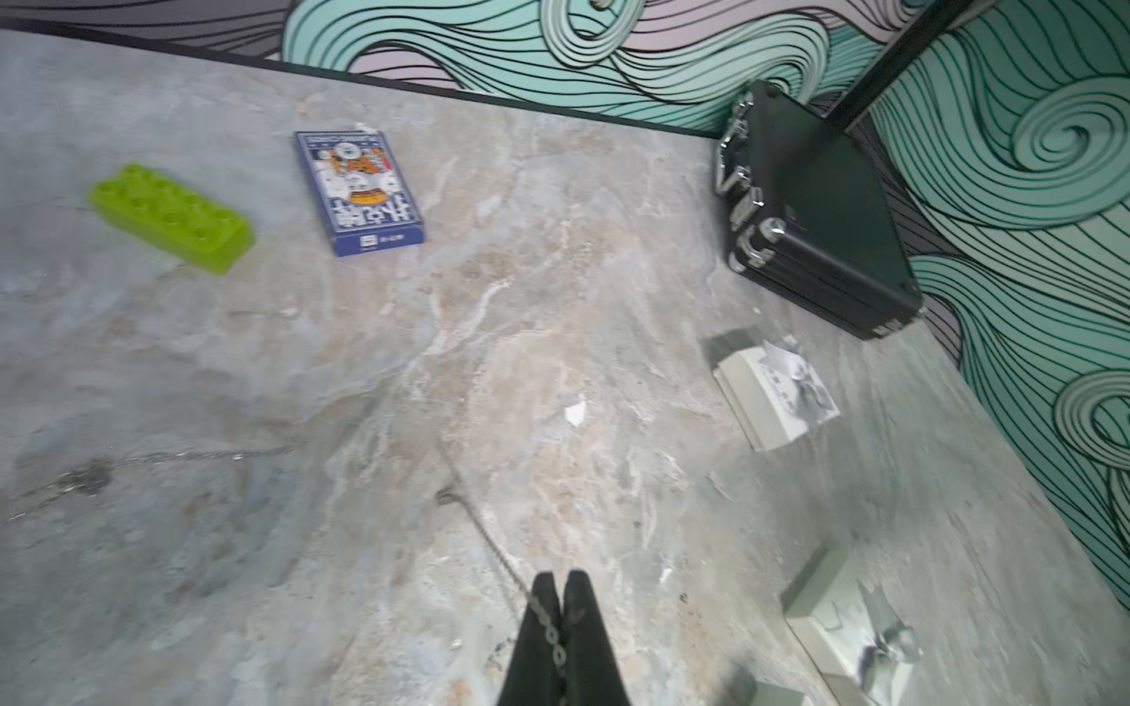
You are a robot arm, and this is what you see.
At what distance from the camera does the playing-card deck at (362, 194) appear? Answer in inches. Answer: Somewhere near 10.7 in.
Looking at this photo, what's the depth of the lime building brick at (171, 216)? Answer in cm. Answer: Close to 21.8 cm.
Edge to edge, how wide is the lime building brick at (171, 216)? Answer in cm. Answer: My estimate is 3.6 cm.
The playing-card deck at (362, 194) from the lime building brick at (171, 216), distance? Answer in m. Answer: They're about 0.100 m apart.
